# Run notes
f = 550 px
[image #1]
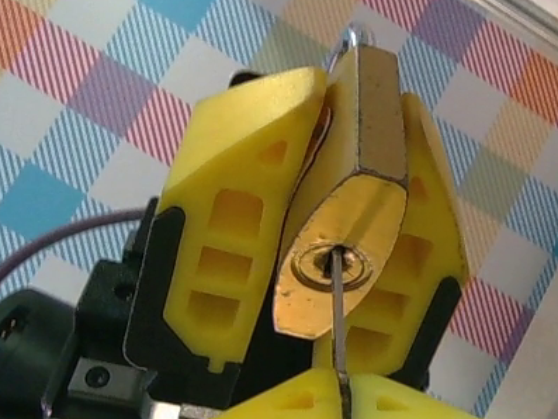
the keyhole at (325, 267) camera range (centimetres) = 9.8
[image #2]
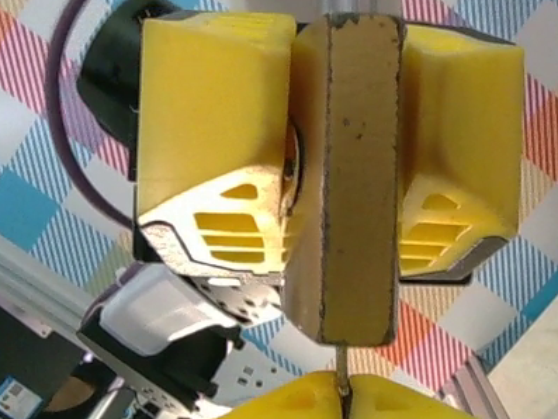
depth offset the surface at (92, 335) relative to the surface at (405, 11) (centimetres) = -23.1
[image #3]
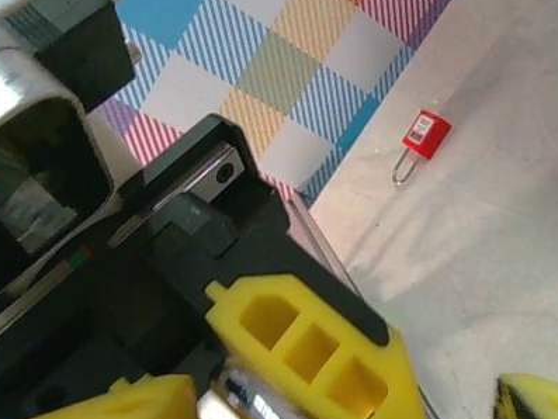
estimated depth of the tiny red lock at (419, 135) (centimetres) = 58.8
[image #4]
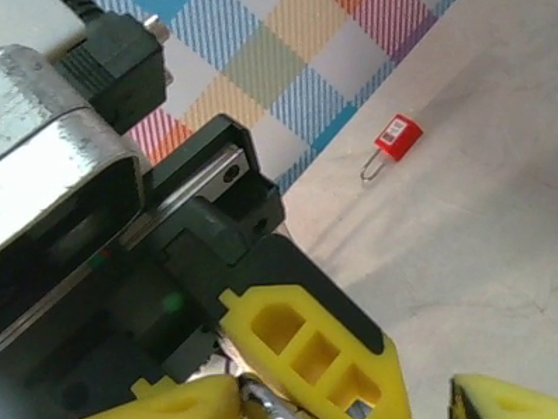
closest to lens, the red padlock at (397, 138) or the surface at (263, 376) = surface at (263, 376)
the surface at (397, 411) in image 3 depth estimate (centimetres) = 11.1
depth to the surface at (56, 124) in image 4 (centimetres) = 7.6
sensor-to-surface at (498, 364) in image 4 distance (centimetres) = 39.1
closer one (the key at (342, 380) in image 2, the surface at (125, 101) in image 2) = key at (342, 380) in image 2
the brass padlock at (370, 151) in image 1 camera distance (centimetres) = 8.4
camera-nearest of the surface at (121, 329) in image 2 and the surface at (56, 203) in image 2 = surface at (121, 329) in image 2
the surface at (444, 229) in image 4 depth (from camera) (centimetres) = 50.4
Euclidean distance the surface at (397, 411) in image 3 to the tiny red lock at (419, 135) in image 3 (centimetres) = 50.9
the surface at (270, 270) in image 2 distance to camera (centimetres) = 12.1
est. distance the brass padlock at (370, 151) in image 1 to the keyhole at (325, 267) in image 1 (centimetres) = 2.4
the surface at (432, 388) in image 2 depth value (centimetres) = 81.2
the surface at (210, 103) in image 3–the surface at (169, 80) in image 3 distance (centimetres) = 5.9
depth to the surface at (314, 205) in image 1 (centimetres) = 9.0
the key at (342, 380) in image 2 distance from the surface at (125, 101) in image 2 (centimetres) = 17.1
